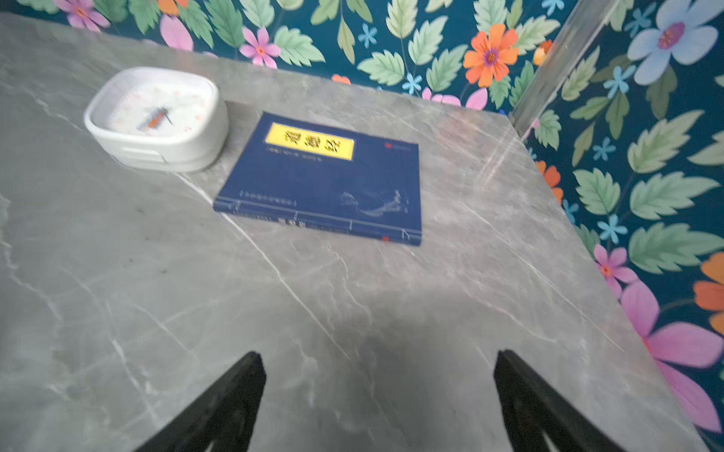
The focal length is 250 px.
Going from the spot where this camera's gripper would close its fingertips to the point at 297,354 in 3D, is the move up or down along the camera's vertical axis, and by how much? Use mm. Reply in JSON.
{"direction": "down", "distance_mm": 33}

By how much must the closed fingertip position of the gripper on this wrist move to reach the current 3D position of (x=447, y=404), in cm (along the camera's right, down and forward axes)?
(4.7, 6.3, 7.1)

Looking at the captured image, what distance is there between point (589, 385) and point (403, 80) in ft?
1.364

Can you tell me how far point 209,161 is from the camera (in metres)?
0.239

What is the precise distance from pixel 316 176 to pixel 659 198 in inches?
14.67

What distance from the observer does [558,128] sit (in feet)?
1.349

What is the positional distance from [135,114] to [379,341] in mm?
271

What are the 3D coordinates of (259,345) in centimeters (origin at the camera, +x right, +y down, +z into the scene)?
(-7.7, 7.8, 16.5)

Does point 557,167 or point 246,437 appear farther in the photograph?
point 557,167

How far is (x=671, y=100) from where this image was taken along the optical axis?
0.283 meters

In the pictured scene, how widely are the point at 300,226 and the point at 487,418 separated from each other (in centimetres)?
19.0

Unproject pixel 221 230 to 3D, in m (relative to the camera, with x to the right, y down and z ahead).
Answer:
(-0.128, 0.009, 0.207)

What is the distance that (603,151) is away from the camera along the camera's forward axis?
345 mm

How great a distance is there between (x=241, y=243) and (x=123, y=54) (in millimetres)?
330

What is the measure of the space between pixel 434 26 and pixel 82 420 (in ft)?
1.597

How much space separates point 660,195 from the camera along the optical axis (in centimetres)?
28.0

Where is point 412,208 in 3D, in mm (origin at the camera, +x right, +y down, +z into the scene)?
(34, -9, 243)

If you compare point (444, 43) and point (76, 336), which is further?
point (444, 43)

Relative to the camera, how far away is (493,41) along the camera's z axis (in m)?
0.380

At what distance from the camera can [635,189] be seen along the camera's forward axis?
0.303 m

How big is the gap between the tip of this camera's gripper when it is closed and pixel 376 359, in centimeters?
8.8

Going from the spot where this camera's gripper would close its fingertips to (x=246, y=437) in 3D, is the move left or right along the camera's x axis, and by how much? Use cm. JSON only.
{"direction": "left", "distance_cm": 4.2}

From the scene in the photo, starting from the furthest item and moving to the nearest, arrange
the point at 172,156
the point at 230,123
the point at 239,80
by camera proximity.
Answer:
the point at 239,80
the point at 230,123
the point at 172,156

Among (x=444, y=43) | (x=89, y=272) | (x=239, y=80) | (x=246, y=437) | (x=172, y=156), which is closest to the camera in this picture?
(x=246, y=437)

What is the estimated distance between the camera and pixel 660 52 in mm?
295

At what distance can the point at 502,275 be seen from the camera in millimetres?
235

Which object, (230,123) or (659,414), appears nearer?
(659,414)
